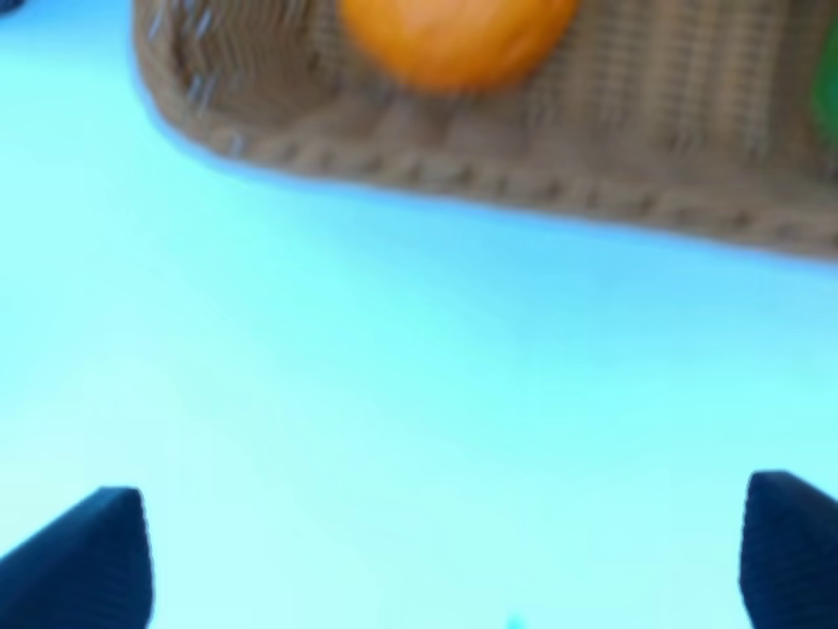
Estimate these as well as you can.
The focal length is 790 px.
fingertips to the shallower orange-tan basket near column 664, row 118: 18.5cm
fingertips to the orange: 14.0cm
